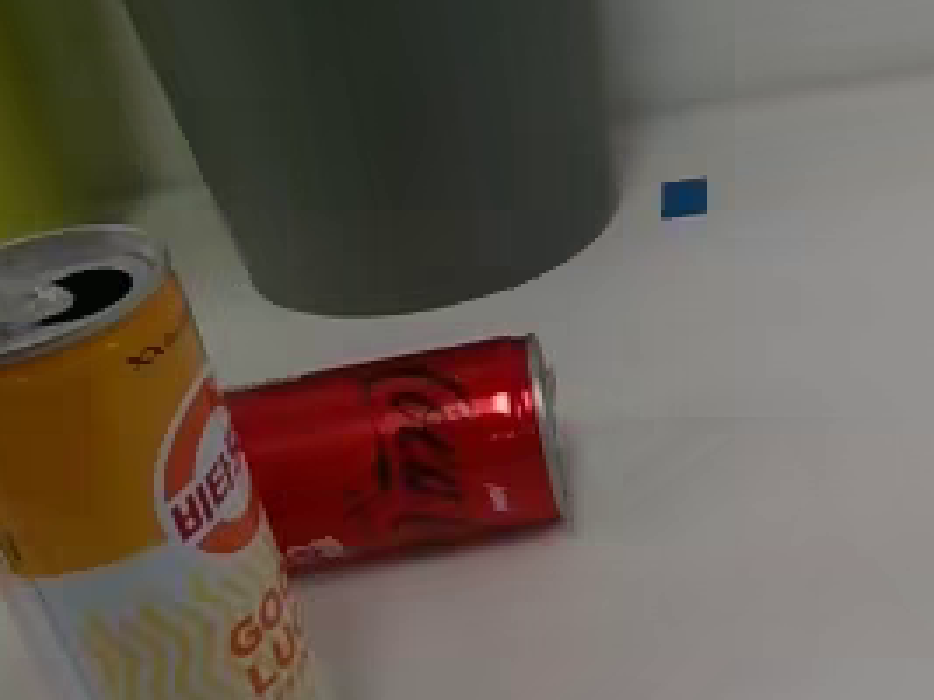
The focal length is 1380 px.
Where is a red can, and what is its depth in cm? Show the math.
Location: (484, 439)
Endpoints: (385, 363), (418, 549)
Size in the image = sqrt((418 - 385)**2 + (549 - 363)**2) = 189 px
True size ~ 5.2 cm
Distance = focal length * true size / size in the image = 1380 * 5.2 / 189 = 38.0 cm
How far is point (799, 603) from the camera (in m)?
0.35
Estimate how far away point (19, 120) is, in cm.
53.7
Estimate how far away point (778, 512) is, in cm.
38.2
